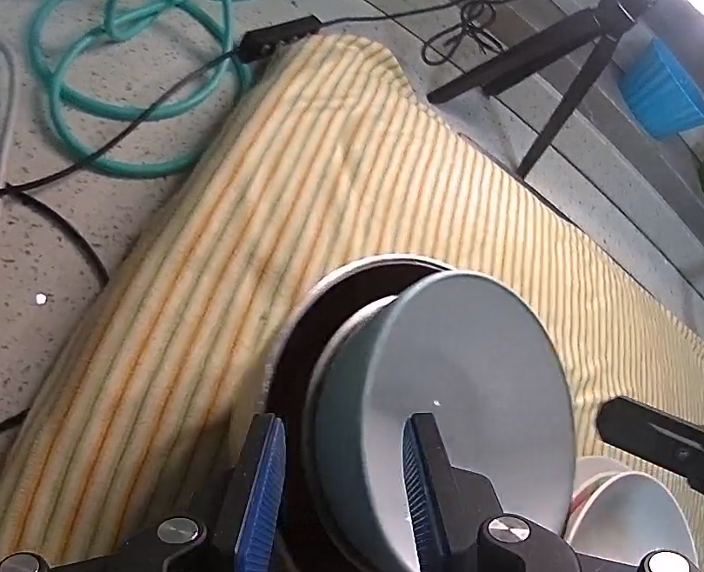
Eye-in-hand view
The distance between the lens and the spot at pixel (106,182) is twenty-five centimetres.
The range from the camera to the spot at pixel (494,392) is eighteen centimetres.
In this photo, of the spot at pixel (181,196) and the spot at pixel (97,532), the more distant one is the spot at pixel (181,196).
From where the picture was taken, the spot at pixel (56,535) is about sixteen centimetres away.
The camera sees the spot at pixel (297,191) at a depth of twenty-eight centimetres.
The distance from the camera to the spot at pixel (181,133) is twenty-nine centimetres.
